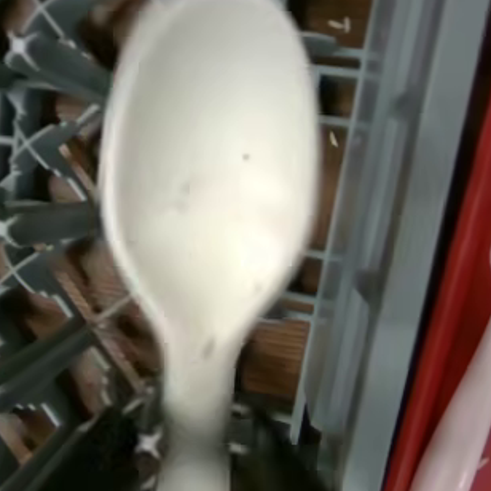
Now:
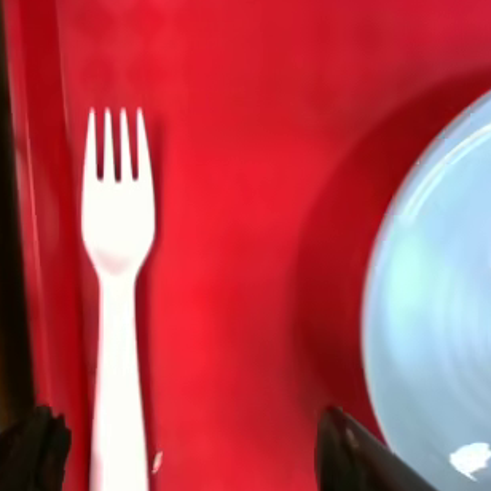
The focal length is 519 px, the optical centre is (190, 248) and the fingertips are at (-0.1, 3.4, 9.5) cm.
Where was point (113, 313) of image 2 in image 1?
out of view
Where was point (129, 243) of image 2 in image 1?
out of view
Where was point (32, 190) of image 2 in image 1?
[476, 209]
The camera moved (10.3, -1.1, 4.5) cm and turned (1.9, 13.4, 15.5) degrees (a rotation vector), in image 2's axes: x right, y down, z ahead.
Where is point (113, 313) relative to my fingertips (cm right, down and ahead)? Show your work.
Match in image 1: out of view, so can't triangulate
Estimated depth: about 17.7 cm
Right of the camera = (x - centre x) * depth / focal length = (113 - 190) * 17.7 / 519 = -2.6 cm
Down from the camera = (y - centre y) * depth / focal length = (313 - 248) * 17.7 / 519 = 2.2 cm
Offset = (right, down, depth) - fingertips = (-2.6, 2.2, 17.7) - (-0.1, 3.4, 9.5) = (-2.5, -1.2, 8.2) cm
Would closing now pinch that exact spot? no
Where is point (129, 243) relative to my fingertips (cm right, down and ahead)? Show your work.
Match in image 1: out of view, so can't triangulate
Estimated depth: about 17.7 cm
Right of the camera = (x - centre x) * depth / focal length = (129 - 190) * 17.7 / 519 = -2.1 cm
Down from the camera = (y - centre y) * depth / focal length = (243 - 248) * 17.7 / 519 = -0.2 cm
Offset = (right, down, depth) - fingertips = (-2.1, -0.2, 17.7) - (-0.1, 3.4, 9.5) = (-2.0, -3.6, 8.2) cm
Would closing now pinch that exact spot? no
